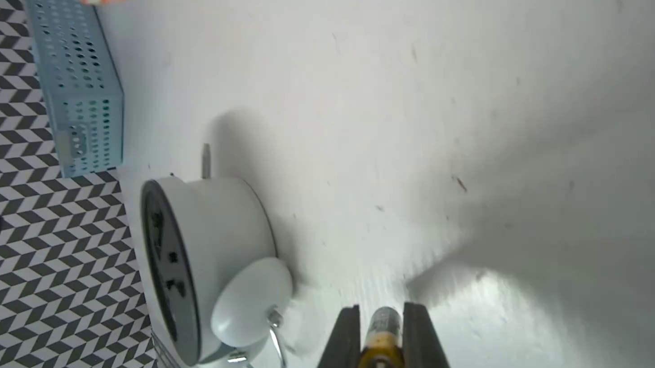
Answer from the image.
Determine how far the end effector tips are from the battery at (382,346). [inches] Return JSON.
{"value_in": 0.9}

